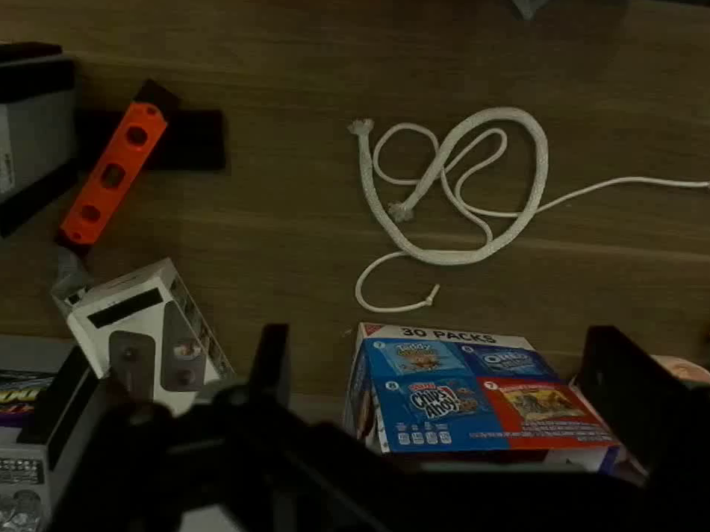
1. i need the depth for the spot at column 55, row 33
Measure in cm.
55.9cm
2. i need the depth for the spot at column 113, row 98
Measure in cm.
59.1cm
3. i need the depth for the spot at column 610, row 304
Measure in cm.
76.3cm
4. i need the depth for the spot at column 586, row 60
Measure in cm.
62.4cm
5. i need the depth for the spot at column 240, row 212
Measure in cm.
65.8cm
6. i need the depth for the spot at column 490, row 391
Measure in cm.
63.1cm
